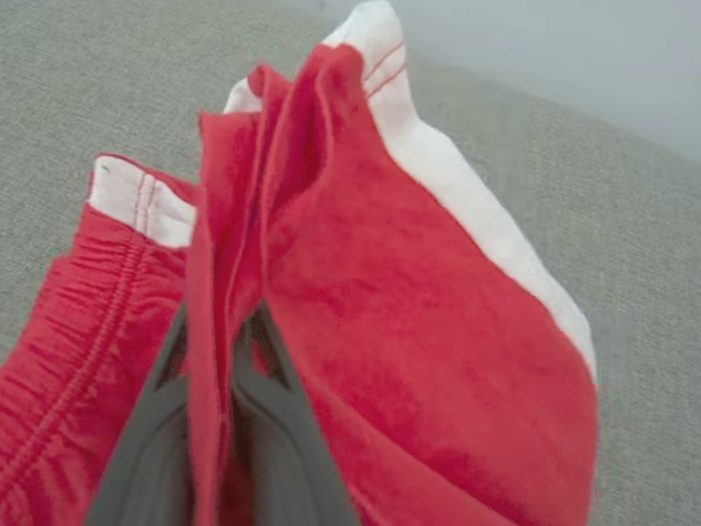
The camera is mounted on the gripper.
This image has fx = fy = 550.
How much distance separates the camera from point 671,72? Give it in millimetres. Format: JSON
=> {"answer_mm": 454}
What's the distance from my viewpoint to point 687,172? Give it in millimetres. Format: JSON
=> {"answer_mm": 268}
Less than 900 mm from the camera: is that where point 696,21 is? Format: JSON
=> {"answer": true}
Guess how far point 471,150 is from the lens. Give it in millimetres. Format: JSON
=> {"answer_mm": 238}
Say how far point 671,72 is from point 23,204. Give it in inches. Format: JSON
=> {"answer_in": 18.2}
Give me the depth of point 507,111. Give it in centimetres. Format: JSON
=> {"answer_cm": 26.1}
